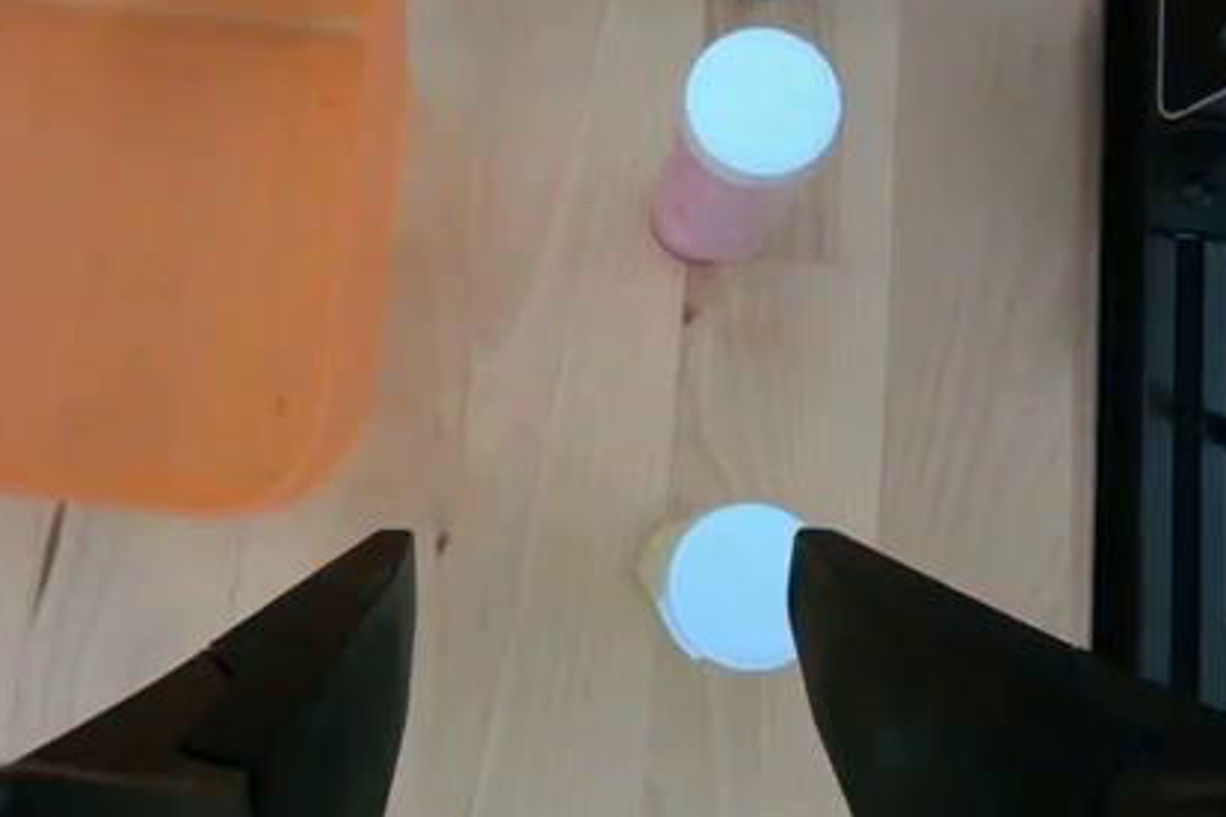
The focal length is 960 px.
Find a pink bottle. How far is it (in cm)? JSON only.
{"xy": [759, 122], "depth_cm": 16.2}
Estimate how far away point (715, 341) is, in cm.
22.1
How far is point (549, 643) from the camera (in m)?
0.21
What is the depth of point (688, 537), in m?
0.15
